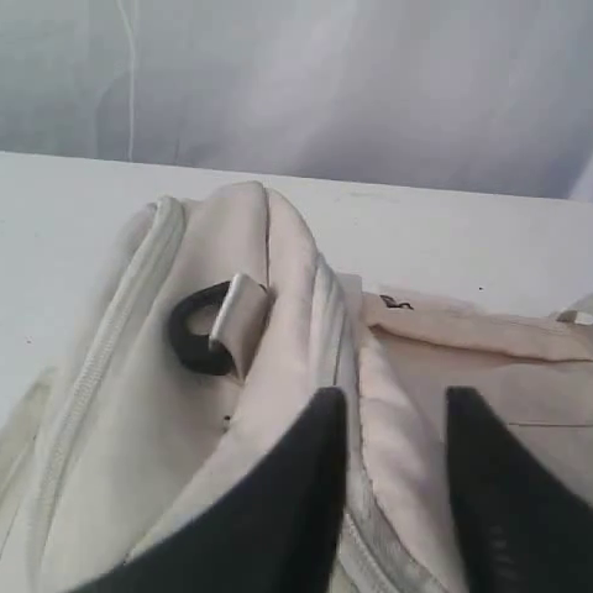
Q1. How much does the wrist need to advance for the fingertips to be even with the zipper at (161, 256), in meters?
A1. That'd be 0.162 meters.

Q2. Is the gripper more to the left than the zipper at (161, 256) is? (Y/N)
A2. N

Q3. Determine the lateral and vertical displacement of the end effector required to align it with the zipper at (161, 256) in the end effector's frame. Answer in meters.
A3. The gripper should go 0.105 meters to the left and 0.020 meters down.

